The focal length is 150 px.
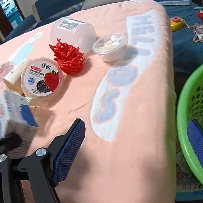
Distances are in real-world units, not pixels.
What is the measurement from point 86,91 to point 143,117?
119mm

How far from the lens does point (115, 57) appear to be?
0.977 feet

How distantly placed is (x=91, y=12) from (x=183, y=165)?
0.636 metres

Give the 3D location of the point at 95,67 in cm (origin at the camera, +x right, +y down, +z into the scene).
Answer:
(-1.3, -6.9, 31.0)

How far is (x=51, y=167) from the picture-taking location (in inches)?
2.97

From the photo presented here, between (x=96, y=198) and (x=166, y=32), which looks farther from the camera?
(x=166, y=32)

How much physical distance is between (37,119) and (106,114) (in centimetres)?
12.8

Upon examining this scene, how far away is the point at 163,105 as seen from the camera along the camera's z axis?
0.206 meters

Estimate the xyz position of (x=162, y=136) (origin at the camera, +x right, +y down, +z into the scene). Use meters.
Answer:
(0.076, 0.047, 0.181)

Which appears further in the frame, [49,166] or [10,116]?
[10,116]

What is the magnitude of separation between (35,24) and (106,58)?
2.341 metres

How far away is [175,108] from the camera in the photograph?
0.214 meters

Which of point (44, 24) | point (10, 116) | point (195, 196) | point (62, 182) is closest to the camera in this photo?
point (10, 116)

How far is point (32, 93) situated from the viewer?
27.2 centimetres

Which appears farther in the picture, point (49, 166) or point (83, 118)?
point (83, 118)

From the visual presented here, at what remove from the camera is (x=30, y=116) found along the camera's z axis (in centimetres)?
16.4

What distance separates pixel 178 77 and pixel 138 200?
2.242 ft

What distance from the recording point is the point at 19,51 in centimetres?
59.5

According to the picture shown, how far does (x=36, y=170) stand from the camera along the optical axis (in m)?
0.068

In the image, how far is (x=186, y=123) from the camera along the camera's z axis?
6.98 inches

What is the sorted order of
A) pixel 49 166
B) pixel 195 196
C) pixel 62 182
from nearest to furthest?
pixel 49 166
pixel 62 182
pixel 195 196

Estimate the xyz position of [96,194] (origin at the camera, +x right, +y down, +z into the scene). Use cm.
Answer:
(-1.3, 11.8, 16.8)
